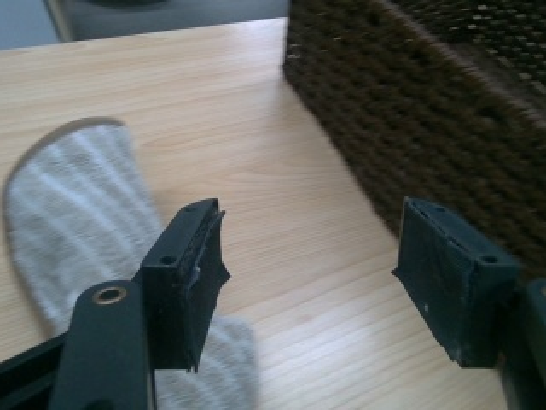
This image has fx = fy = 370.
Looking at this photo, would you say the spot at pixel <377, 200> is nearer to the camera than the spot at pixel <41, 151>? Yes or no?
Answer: no
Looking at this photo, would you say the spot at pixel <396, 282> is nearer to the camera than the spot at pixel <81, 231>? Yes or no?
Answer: no
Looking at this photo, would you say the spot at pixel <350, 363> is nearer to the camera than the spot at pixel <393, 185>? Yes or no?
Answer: yes
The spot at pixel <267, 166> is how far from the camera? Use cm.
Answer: 29.6 cm
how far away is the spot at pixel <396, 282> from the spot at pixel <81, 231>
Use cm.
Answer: 18.6 cm
